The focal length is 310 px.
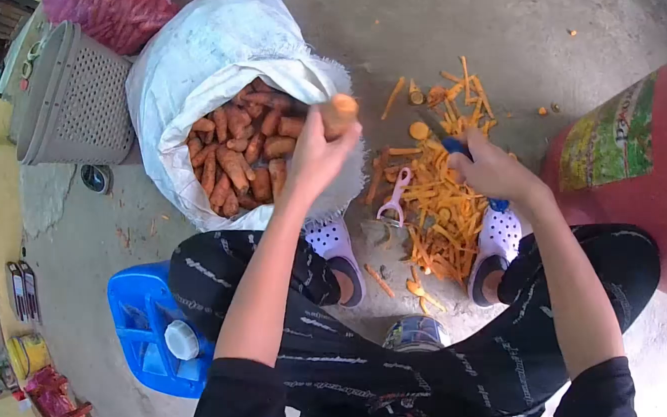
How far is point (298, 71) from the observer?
1.938 ft

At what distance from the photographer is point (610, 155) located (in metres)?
0.314

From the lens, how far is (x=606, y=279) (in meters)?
0.234

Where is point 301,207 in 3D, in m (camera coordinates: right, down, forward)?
(-0.036, -0.002, 0.351)

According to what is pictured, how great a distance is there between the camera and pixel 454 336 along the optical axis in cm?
67.3

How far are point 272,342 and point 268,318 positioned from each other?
0.027 metres

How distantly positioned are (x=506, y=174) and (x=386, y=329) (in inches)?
21.93

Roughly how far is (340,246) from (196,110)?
0.436 meters

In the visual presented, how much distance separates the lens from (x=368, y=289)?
73.7 cm

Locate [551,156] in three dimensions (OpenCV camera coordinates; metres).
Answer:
(0.520, -0.136, 0.600)

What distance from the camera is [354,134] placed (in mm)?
380

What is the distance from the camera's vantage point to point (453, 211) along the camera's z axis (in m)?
0.672

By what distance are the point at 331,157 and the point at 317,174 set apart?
0.097 feet

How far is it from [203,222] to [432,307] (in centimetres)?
57.8

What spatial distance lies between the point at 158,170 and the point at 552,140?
1028 millimetres

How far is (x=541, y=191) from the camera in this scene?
27.1 cm

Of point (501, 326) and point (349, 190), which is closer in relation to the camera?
point (501, 326)

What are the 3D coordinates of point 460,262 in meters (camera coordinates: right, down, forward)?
(0.296, 0.128, 0.673)

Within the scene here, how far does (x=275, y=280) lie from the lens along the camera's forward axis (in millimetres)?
321
